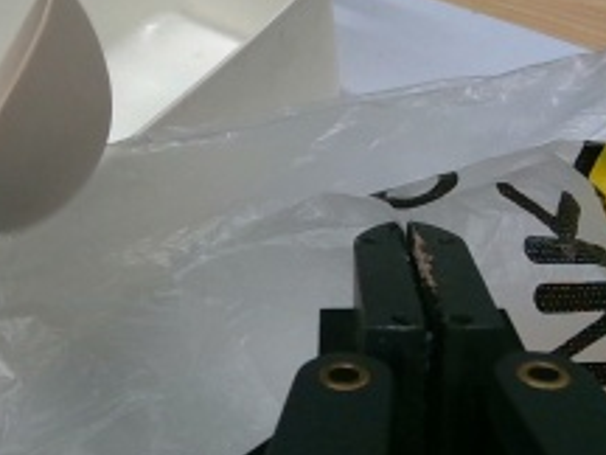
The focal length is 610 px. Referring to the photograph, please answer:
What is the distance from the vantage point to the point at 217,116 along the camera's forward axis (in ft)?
0.89

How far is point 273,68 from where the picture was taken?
0.939 ft

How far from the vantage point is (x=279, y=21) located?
0.887 feet

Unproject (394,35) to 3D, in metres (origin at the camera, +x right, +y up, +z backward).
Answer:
(0.060, 0.126, -0.395)

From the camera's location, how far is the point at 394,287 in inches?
3.32

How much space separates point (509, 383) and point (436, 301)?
18mm

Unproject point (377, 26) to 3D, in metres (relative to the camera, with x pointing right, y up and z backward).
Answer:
(0.050, 0.134, -0.402)

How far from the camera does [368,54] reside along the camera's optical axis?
1.270 ft

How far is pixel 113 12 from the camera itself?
429 millimetres

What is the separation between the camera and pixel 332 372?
0.07 metres

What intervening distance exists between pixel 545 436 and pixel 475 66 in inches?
13.35

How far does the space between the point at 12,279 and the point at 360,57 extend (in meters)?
0.25

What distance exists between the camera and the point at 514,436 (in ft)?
0.20

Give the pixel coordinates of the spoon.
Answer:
(15, 133)
